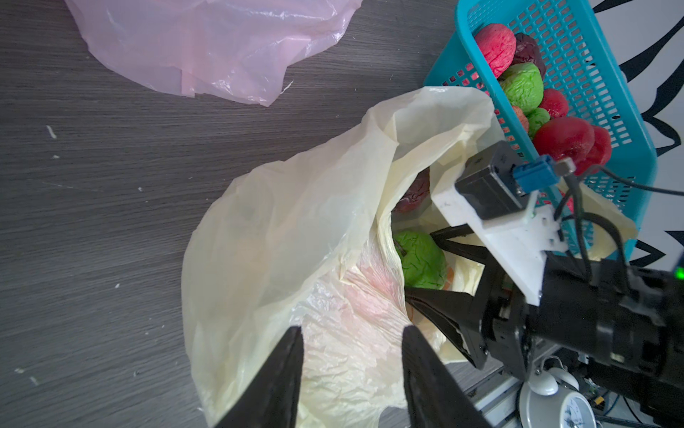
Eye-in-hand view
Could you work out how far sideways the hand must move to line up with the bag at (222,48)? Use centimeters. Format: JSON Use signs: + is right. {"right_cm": -9.6}
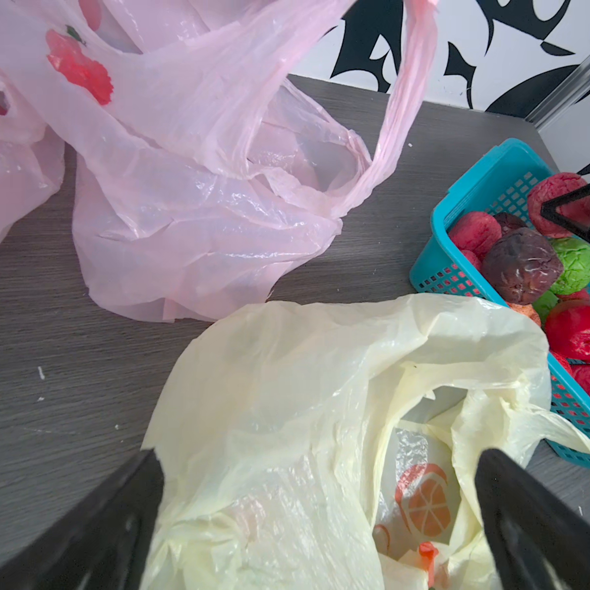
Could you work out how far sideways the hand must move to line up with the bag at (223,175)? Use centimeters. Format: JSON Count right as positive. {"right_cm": -5.0}
